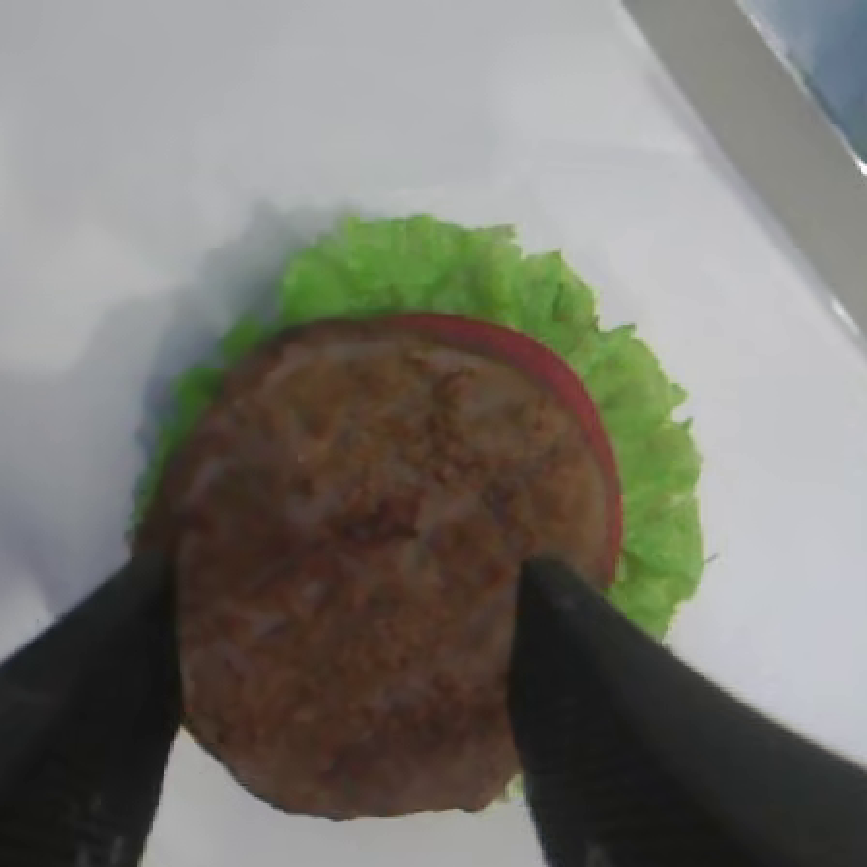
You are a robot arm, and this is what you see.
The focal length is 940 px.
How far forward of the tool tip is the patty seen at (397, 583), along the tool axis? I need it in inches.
1.3 inches.
